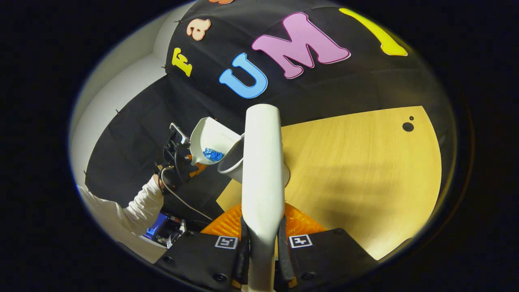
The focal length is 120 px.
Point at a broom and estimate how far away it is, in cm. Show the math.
Position in the image: (261, 162)
Edge pixels: (241, 198), (284, 198)
Apparent size = 284 - 241 = 43 px
Physical size: about 3.7 cm
Distance from the camera = focal length * physical size / apparent size = 120 * 3.7 / 43 = 10.3 cm
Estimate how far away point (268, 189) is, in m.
0.097
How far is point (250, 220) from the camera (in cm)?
9.0
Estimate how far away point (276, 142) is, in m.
0.114
